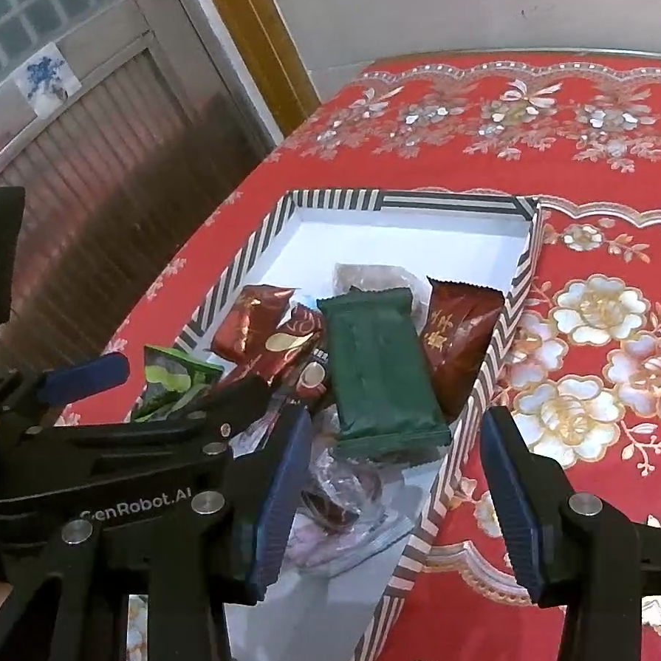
Q1. A crop window starts centred on the image; to move it farther from the red-brown packet at [462, 312], should it slide right or left?
A1. left

Q2. To move the red-brown packet at [462, 312] farther from the frame's centre, would a right or left pan of the camera help?
A2. left

